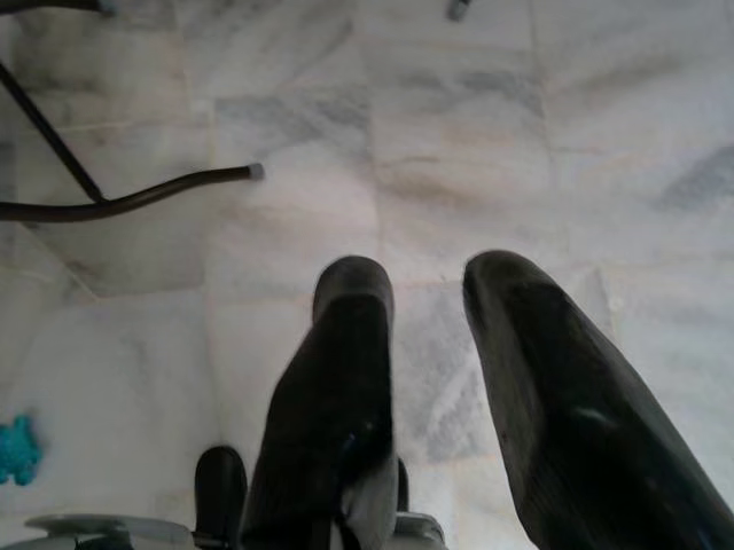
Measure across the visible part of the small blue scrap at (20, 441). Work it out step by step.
Real size ≈ 9.0 cm
Edges: (20, 416), (20, 485)
Apparent size = 485 - 416 = 69 px
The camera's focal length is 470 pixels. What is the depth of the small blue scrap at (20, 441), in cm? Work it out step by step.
Distance from the camera = focal length × real size / apparent size = 470 × 9.0 / 69 = 61.3 cm
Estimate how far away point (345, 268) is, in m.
0.09
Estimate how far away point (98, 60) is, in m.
0.85
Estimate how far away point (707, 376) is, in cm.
63.6
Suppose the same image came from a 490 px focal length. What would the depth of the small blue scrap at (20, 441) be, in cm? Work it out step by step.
Distance from the camera = focal length × real size / apparent size = 490 × 9.0 / 69 = 63.9 cm
